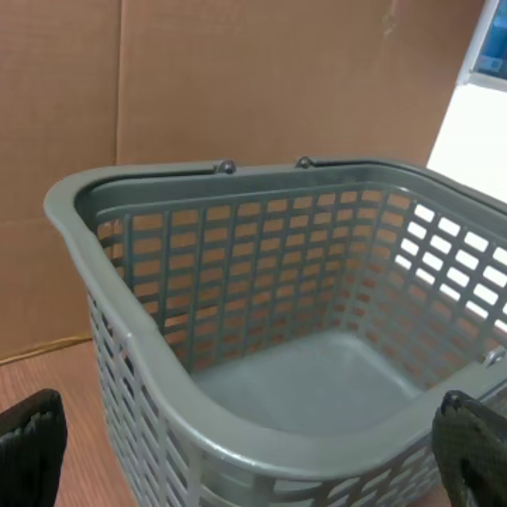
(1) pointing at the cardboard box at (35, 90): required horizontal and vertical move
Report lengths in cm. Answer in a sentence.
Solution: 19.1 cm to the left and 2.4 cm up should do it.
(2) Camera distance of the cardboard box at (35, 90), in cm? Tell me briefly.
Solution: About 40.9 cm from the camera.
